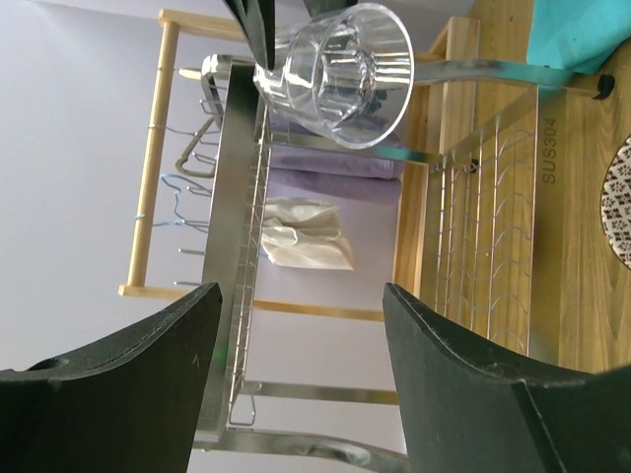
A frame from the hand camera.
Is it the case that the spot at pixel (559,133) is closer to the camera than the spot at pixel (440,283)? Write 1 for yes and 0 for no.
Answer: 1
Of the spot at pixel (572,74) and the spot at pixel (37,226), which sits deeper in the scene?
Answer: The spot at pixel (37,226)
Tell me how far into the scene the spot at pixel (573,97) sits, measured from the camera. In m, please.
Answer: 0.424 meters
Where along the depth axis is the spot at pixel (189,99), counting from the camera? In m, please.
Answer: 0.851 meters
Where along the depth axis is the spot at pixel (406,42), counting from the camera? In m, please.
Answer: 0.229 meters
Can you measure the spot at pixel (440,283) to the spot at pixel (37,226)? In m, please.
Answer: 0.821 meters
